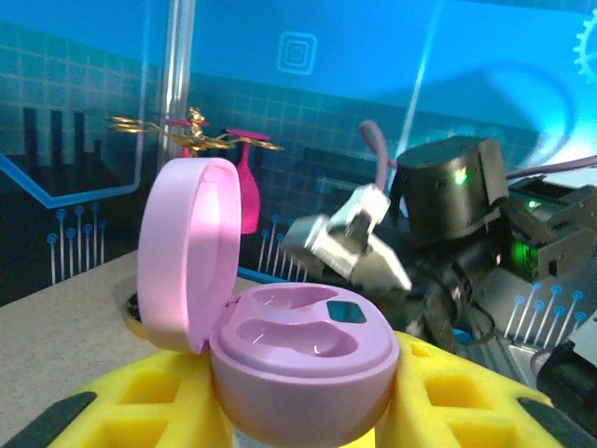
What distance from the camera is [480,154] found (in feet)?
0.82

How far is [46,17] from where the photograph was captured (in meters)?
0.52

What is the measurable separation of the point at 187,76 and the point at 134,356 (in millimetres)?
586

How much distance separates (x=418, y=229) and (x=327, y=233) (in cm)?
8.7

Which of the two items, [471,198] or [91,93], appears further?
[91,93]

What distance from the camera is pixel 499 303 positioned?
712 millimetres

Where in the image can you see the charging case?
[298, 346]

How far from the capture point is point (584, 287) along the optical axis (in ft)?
2.18

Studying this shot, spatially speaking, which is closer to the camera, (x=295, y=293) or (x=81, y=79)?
(x=295, y=293)

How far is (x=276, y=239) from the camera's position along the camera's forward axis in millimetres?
822

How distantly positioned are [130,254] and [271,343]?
0.82 metres

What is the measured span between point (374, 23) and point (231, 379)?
745 mm

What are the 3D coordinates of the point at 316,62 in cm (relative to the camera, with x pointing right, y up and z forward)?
(3.6, 31.9, 71.6)

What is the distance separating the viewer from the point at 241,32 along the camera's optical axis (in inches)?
29.27

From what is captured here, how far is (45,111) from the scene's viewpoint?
547mm

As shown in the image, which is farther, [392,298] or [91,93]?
[91,93]

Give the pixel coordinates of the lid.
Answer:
(187, 253)

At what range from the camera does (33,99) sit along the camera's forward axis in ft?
1.72

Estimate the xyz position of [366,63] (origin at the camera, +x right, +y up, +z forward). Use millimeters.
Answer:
(130, 306, 693)
